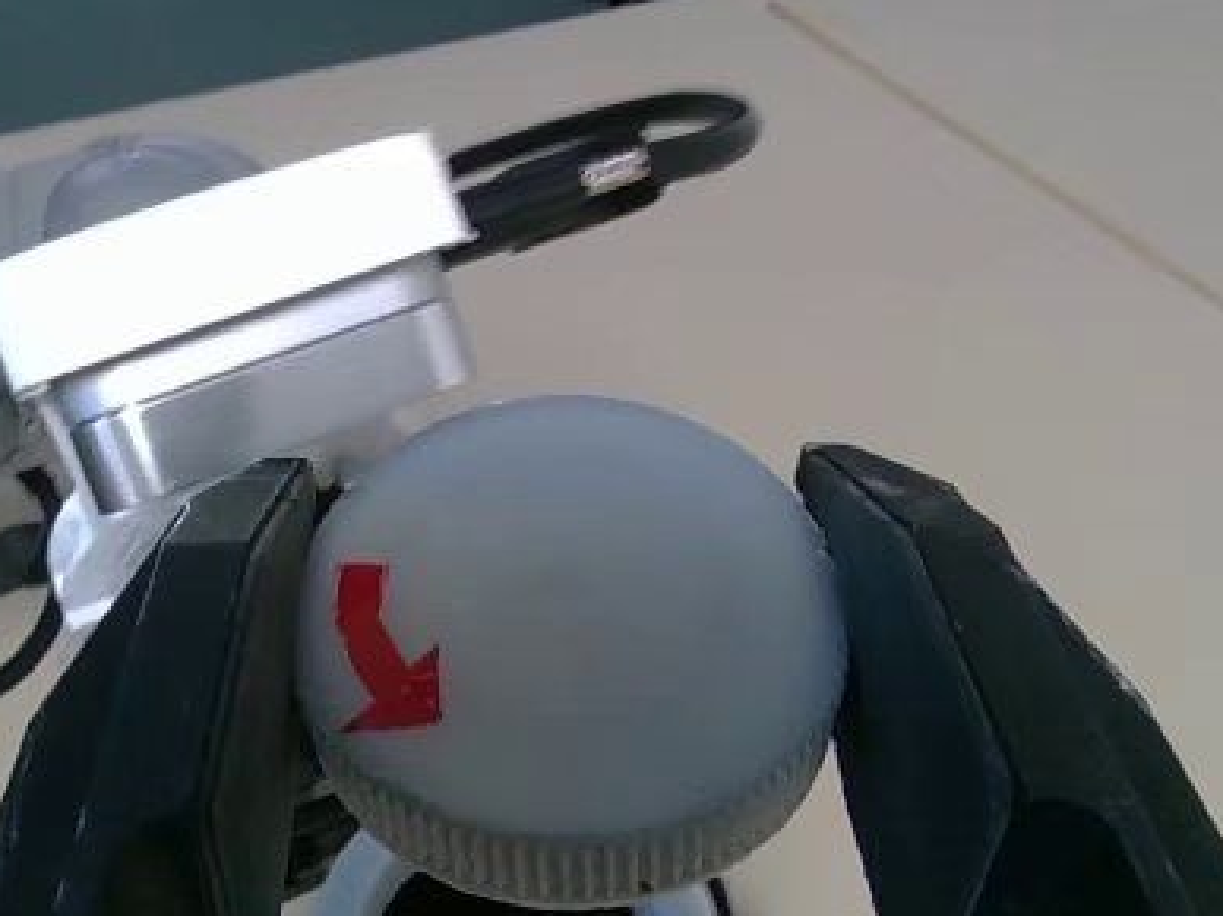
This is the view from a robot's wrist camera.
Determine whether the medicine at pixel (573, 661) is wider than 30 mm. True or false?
true
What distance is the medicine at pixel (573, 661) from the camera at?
That's 10.4 cm.
